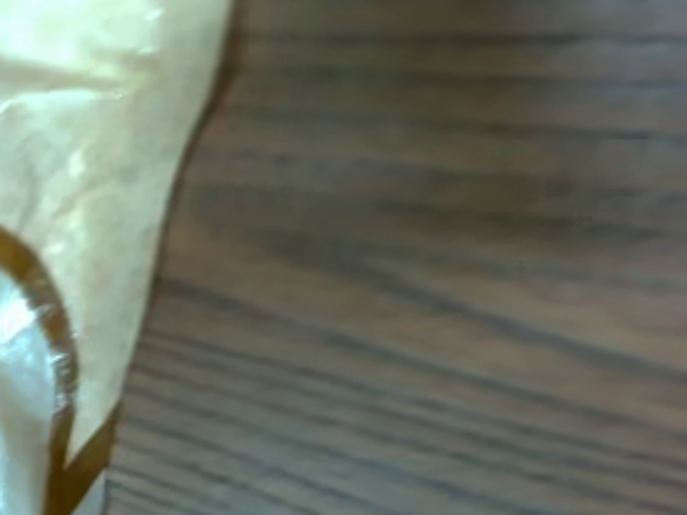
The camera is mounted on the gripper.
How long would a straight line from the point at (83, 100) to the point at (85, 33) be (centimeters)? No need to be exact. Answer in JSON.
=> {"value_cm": 1}
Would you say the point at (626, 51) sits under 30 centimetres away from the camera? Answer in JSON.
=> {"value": true}
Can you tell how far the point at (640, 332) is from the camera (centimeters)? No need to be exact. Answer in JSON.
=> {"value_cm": 14}
